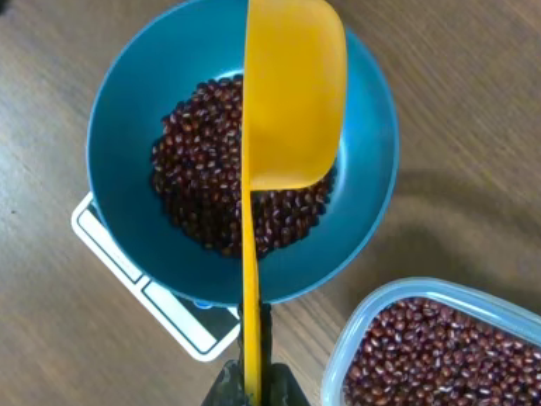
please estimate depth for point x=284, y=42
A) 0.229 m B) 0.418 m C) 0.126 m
C
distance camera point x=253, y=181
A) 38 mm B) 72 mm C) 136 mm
C
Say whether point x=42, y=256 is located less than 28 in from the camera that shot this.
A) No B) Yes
B
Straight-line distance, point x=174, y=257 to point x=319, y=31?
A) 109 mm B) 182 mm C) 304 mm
B
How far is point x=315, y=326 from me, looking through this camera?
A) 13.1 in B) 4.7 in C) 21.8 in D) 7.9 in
A
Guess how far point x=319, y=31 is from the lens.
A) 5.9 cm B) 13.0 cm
B
